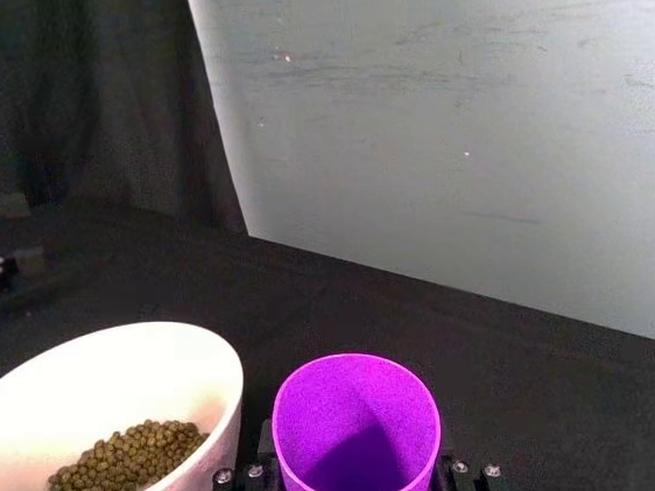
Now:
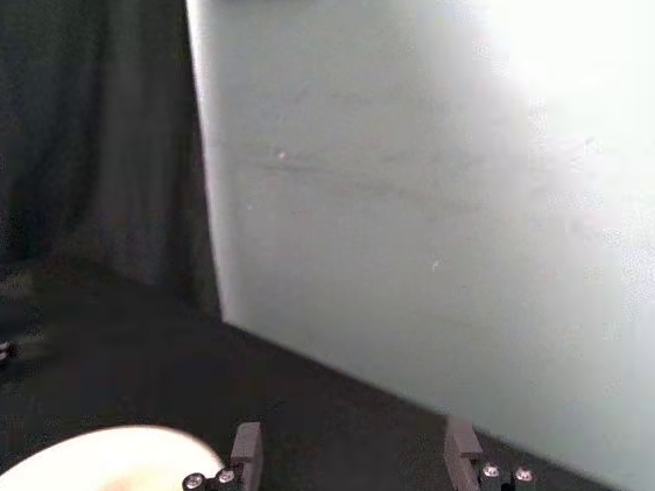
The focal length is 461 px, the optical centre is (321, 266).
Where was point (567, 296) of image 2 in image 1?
[621, 165]
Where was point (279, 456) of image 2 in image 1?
[311, 353]
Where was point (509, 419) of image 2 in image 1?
[561, 310]
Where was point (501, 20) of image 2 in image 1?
out of view
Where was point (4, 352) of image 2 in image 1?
[4, 266]
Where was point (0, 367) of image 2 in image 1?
[3, 288]
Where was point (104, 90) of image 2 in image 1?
[87, 11]
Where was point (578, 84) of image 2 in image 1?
out of view
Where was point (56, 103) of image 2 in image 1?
[39, 32]
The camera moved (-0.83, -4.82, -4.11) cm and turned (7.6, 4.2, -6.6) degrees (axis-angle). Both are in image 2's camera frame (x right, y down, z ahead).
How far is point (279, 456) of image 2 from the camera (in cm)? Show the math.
Same point in image 1: (311, 353)
Lens distortion: small
Without the rotation = (311, 353) rotated by (-7.6, -4.2, 6.6) degrees = (262, 415)
Shift in y = 415 − 456 = -41 px
Pixels from centre = 415 − 266 = 149 px
Depth = (focal length × move down − pixels from centre × move ahead) ÷ shift = (461 × (-4.82) − 149 × (-4.11)) ÷ (-41) = (-2222.02 − (-612.39)) ÷ (-41) = -1609.63 ÷ (-41) = 39.3 cm
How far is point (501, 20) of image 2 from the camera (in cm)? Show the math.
Same point in image 1: out of view, so can't triangulate
Depth by eye ≈ 58.6 cm
